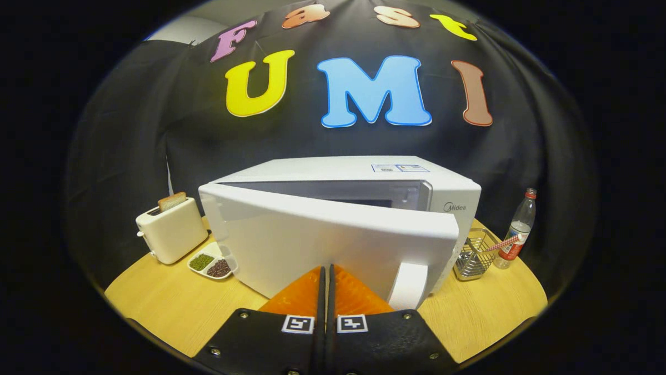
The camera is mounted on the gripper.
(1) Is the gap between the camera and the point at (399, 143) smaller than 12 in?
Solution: no
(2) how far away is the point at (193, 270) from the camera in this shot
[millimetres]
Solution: 321
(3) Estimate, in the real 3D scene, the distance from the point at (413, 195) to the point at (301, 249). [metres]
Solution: 0.137
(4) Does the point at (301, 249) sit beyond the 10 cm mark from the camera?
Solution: yes
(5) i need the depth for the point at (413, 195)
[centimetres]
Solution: 19.2
